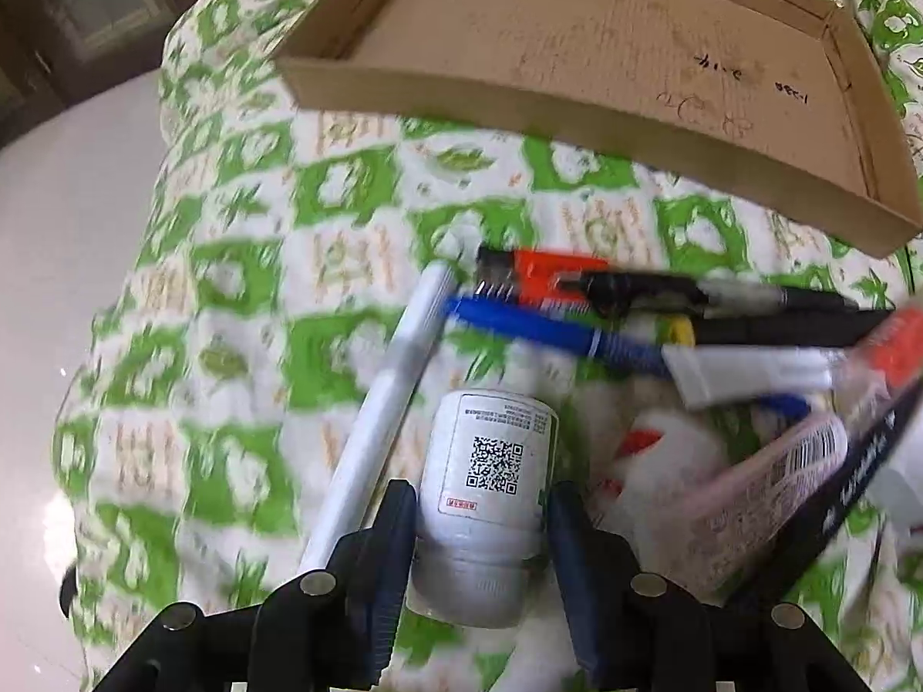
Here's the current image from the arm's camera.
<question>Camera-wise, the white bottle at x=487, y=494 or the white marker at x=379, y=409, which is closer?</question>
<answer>Pretty sure it's the white bottle.</answer>
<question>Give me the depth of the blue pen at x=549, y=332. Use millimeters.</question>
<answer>Looks like 148 mm.</answer>
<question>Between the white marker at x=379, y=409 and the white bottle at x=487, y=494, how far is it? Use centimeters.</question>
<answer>Straight line: 5.1 cm.</answer>
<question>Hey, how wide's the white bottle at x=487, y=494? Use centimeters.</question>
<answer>I'd say 3.0 cm.</answer>
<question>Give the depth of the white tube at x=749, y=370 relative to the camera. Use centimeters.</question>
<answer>It's roughly 14.2 cm from the lens.</answer>
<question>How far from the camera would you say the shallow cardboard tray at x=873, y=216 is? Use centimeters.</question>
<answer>It's roughly 14.2 cm from the lens.</answer>
